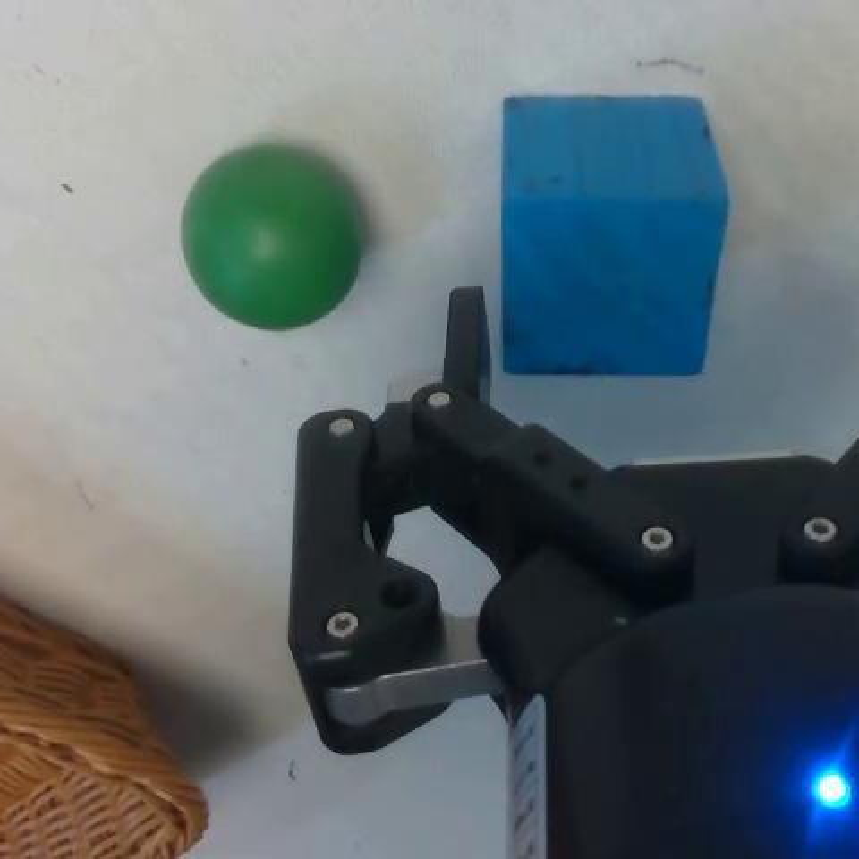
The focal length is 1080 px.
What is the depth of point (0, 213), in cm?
28.7
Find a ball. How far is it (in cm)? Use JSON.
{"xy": [271, 235], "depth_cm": 24.8}
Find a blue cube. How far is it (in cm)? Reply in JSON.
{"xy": [609, 231], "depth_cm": 23.7}
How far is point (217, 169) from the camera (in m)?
0.25
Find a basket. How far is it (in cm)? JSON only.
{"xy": [70, 752], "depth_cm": 35.2}
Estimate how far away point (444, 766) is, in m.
0.47
